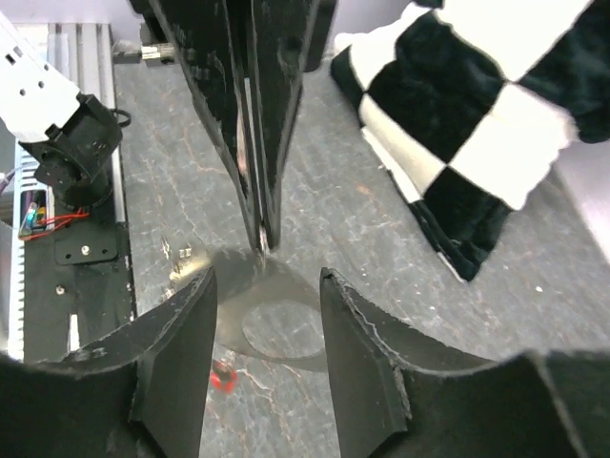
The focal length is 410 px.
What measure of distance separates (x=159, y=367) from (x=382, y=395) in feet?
0.124

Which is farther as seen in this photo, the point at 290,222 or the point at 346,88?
the point at 346,88

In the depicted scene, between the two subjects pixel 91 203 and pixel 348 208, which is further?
pixel 348 208

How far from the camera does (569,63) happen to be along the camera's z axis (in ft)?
1.600

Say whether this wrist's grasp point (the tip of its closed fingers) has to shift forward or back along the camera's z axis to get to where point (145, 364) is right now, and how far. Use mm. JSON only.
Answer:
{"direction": "back", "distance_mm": 84}

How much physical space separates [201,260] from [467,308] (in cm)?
36.0

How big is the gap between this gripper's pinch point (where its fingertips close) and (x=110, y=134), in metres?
0.342

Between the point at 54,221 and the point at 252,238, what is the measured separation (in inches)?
15.94

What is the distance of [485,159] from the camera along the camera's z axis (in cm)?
54.1

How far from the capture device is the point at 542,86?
0.503m

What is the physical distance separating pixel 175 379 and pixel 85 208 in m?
0.466

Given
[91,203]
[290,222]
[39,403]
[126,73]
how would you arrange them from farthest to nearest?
[126,73]
[290,222]
[91,203]
[39,403]

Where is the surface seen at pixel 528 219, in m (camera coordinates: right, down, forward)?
(0.349, -0.014, 0.673)

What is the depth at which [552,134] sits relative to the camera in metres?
0.541

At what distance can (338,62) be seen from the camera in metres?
0.669

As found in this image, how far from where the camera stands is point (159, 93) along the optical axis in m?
0.604

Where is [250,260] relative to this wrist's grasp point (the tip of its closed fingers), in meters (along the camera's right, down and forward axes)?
(-0.056, 0.023, 0.368)

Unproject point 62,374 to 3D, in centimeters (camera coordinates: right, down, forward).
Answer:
(-2.4, 1.5, 3.9)

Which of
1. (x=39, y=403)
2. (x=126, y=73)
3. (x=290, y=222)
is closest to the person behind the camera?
(x=39, y=403)

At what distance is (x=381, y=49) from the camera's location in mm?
580

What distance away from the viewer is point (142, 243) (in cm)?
49.4

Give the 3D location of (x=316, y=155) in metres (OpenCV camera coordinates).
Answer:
(0.016, -0.111, 0.625)

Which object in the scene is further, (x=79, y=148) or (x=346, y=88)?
(x=346, y=88)

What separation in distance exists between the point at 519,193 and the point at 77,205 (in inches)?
22.49

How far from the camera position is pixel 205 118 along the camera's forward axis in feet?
0.458

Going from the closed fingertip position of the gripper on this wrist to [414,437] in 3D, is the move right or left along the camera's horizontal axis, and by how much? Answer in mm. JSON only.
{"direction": "right", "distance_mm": 29}

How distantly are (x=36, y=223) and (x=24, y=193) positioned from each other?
51 millimetres
